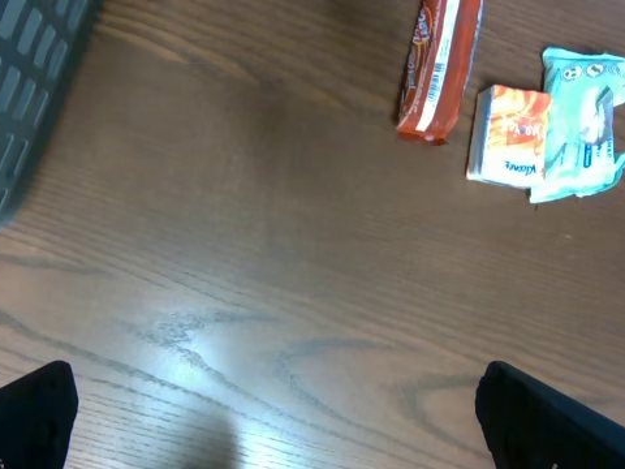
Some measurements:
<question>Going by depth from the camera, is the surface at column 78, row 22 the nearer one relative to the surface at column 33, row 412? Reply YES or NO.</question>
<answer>NO.</answer>
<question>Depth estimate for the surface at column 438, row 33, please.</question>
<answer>0.335 meters.</answer>
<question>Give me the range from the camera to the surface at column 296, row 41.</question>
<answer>0.346 meters.</answer>
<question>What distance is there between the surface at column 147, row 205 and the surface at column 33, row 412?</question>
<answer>0.269 meters.</answer>
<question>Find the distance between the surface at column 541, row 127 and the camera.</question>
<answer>0.342 meters.</answer>
